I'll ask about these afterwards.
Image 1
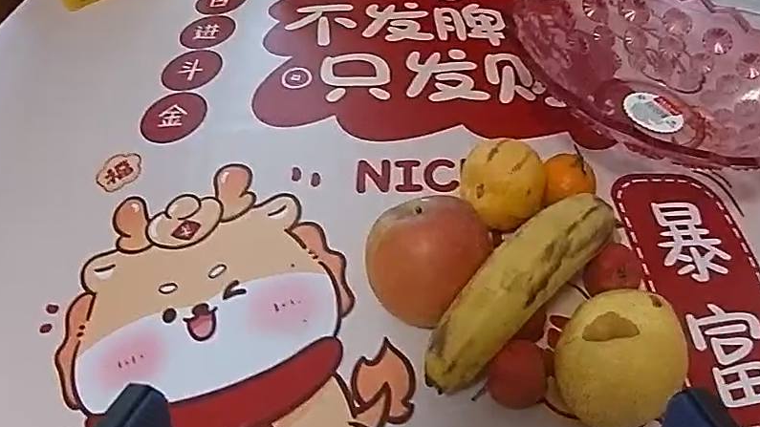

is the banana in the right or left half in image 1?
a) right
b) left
a) right
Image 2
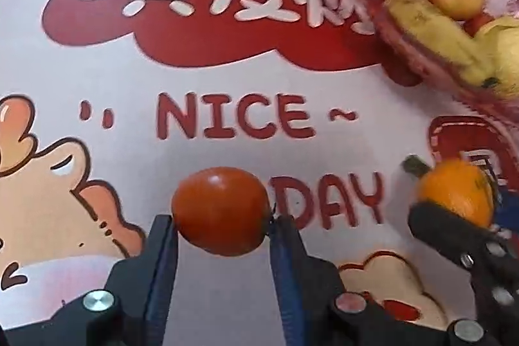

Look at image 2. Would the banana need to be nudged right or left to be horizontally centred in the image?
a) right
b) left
b) left
